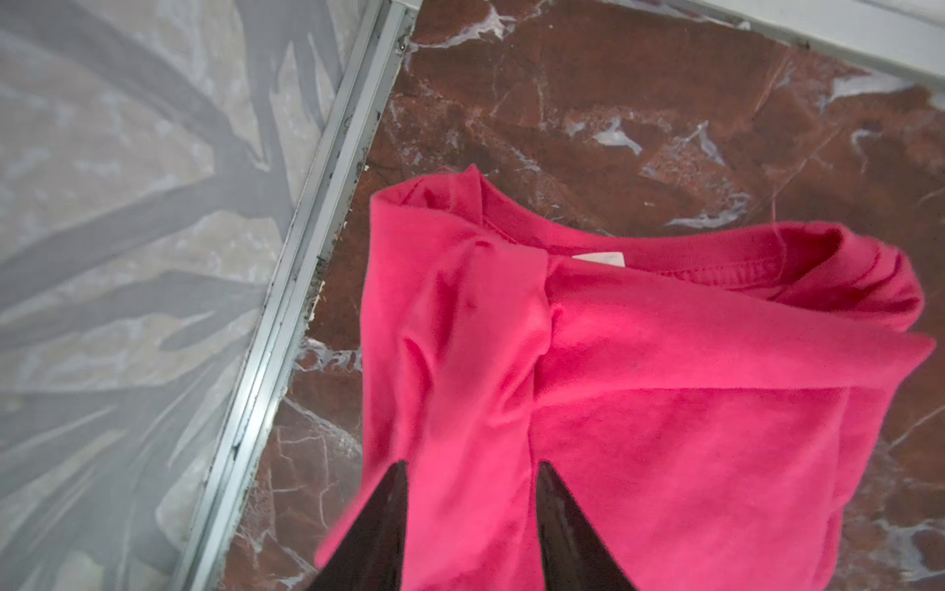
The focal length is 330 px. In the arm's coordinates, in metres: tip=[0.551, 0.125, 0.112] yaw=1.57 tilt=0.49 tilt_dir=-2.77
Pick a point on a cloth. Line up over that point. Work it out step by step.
Cloth: at (697, 376)
Spot straight below the gripper: (491, 415)
Offset right in the image ≈ 0.085 m
Offset up in the image ≈ 0.018 m
Image right, in the arm's axes = (cos(yaw), sin(yaw)) = (cos(1.57), sin(1.57)) = (0.001, 1.000)
Image up, in the arm's axes = (-sin(yaw), cos(yaw)) = (-1.000, 0.001)
Move = offset right × image right + offset up × image up = 0.085 × (0.001, 1.000) + 0.018 × (-1.000, 0.001) = (-0.018, 0.085) m
Goal = tip + move = (0.551, 0.125) + (-0.018, 0.085) = (0.533, 0.210) m
Length of the move = √((-0.018)² + 0.085²) = 0.087 m
Lined up before the move (within 0.02 m)? 0.087 ≥ 0.02, so no
